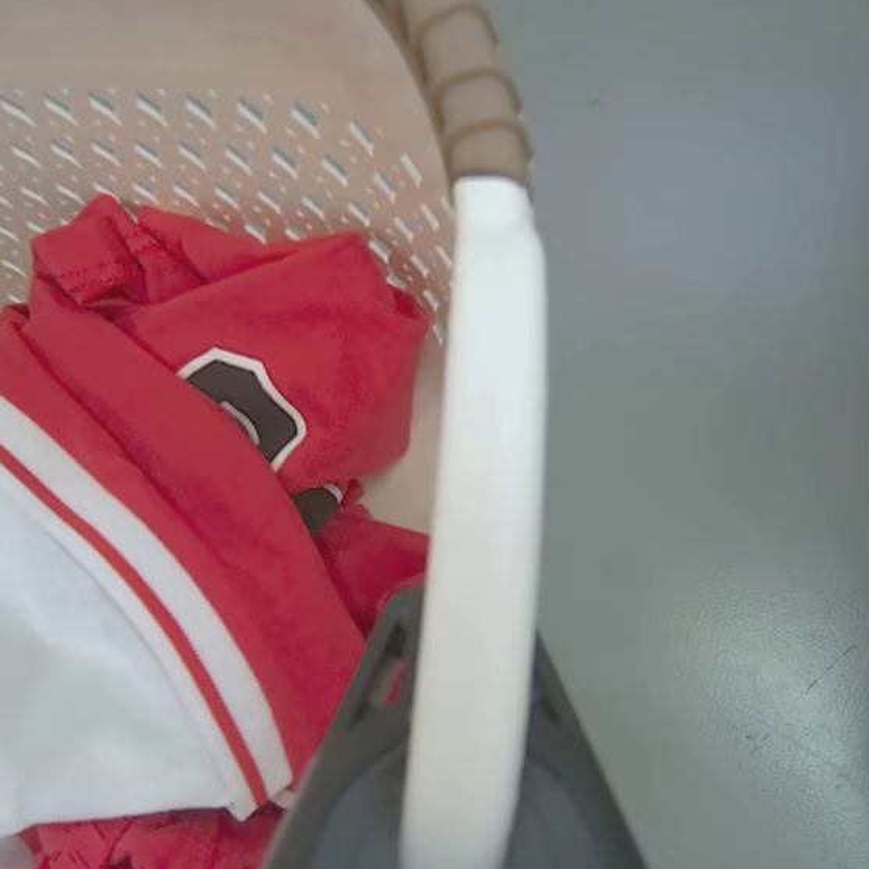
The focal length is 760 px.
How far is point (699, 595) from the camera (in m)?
0.23
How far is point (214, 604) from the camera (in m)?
0.17
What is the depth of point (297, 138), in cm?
15.6
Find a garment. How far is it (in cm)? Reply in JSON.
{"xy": [102, 634], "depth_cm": 16.7}
